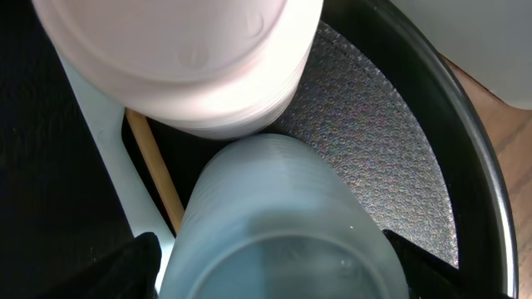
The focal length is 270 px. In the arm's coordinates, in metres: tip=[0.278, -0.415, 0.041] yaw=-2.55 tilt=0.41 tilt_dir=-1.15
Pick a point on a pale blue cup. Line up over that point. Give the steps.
Pale blue cup: pixel (274, 224)
Where the gripper would land: (259, 211)
Offset right in the image ≈ 0.000 m
Offset up in the image ≈ 0.019 m (measured parallel to the ground, though from here the point appears below the landing spot)
Image right, in the arm's axes = (cos(yaw), sin(yaw)) = (cos(-2.55), sin(-2.55)) = (-0.830, -0.558)
Image up, in the arm's axes = (-sin(yaw), cos(yaw)) = (0.558, -0.830)
Move = offset right × image right + offset up × image up = 0.000 × (-0.830, -0.558) + 0.019 × (0.558, -0.830) = (0.011, -0.016) m
Goal = tip + move = (0.278, -0.415) + (0.011, -0.016) = (0.289, -0.431) m
Distance to move = √(0.011² + (-0.016)²) = 0.019 m
Lined up already (within 0.02 m)? 0.019 < 0.02, so yes
